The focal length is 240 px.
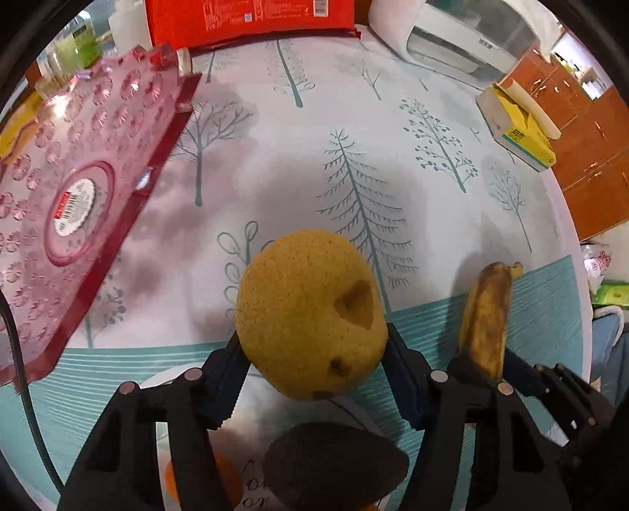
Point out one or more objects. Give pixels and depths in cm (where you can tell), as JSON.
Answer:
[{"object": "pink cut-pattern tray", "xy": [74, 188]}, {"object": "white printed plate", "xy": [251, 428], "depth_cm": 11.4}]

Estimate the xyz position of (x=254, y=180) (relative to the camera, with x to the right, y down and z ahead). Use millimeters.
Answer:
(-39, -59, 154)

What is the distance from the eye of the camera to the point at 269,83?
0.186 metres

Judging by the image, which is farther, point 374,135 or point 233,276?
point 374,135

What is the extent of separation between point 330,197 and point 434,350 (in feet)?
0.414

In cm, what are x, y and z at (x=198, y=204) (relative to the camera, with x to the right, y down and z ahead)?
(-7.6, -4.1, 14.3)

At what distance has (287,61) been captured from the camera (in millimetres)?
202

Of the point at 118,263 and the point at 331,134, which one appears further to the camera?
the point at 331,134

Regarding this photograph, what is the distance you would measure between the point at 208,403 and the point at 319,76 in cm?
28.6

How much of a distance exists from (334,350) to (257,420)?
0.081m

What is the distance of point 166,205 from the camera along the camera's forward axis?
0.140 metres

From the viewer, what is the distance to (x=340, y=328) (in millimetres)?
81

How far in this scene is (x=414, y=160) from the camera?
0.182 metres

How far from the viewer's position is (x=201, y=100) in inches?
6.68

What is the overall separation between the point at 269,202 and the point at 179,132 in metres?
0.077

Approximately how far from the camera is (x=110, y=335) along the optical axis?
112mm

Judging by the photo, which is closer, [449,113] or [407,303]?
[407,303]

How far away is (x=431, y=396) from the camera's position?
0.222 ft
